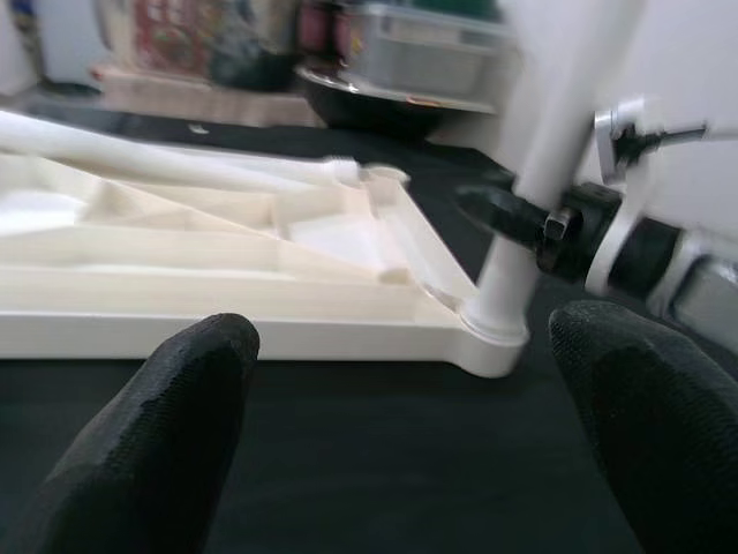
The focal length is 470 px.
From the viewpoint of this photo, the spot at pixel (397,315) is 14.4 in away.
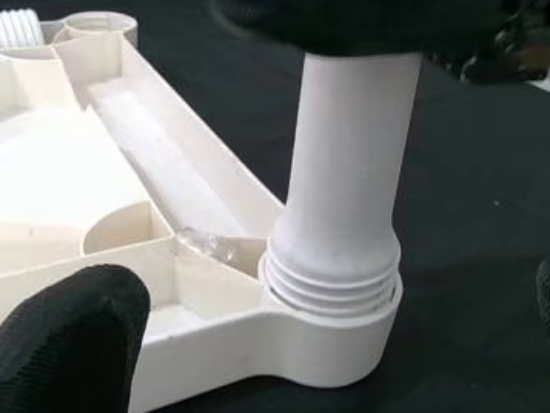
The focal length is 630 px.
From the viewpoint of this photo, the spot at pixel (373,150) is 7.9 in away.
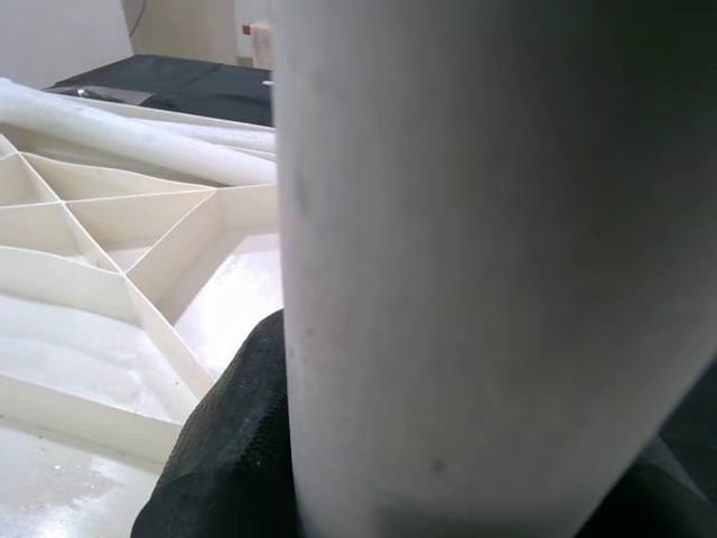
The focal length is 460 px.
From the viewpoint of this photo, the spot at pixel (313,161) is 1.9 in away.
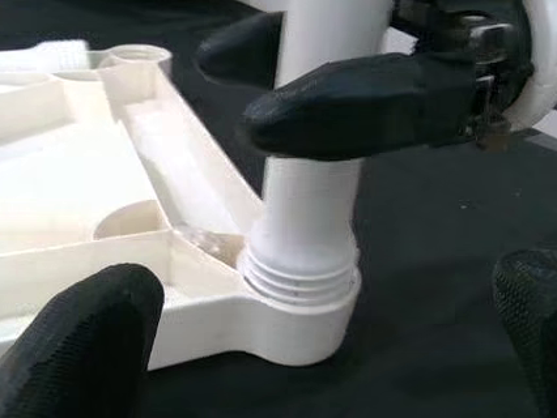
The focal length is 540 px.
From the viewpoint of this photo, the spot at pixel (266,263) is 9.6 in away.
